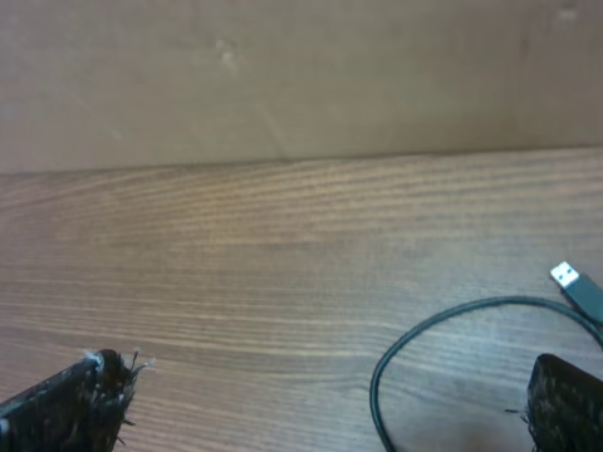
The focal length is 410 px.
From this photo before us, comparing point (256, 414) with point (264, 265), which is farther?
point (264, 265)

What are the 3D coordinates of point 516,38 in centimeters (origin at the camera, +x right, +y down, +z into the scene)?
(11.3, -9.9, 20.5)

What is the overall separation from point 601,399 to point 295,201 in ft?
0.91

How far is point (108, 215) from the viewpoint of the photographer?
1.349 ft

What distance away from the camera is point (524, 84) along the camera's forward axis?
231 millimetres

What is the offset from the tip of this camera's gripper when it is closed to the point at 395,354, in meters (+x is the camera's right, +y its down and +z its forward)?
(0.053, 0.048, 0.163)

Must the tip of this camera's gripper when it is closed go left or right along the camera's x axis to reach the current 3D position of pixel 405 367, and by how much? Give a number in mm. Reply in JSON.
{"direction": "right", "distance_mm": 58}

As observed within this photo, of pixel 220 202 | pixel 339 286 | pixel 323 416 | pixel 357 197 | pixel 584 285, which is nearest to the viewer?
pixel 584 285

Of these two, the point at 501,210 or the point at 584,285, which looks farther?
the point at 501,210

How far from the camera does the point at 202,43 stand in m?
0.25

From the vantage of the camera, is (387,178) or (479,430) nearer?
(479,430)

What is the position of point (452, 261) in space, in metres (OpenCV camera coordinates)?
(0.102, 0.024, 0.267)

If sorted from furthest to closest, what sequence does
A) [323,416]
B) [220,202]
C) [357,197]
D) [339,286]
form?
[220,202]
[357,197]
[339,286]
[323,416]

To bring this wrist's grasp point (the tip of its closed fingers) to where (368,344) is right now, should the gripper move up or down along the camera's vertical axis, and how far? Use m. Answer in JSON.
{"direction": "down", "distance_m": 0.044}

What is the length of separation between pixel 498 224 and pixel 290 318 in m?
0.16

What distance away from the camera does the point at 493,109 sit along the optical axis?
0.838 feet

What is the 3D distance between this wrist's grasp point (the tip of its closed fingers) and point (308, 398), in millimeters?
190

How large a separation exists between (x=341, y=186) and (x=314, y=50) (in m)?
0.11

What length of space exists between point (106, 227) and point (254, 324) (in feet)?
0.64

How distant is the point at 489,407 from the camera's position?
22.7 cm

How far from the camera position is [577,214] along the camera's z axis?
24.9cm

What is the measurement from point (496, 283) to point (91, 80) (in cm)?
31.7

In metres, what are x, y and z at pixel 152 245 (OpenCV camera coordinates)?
(-0.132, 0.017, 0.373)

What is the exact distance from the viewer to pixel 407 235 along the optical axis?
287 mm

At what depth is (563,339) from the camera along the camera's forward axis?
0.23m

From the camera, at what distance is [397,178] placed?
30.8 cm

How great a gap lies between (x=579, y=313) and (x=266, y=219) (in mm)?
229
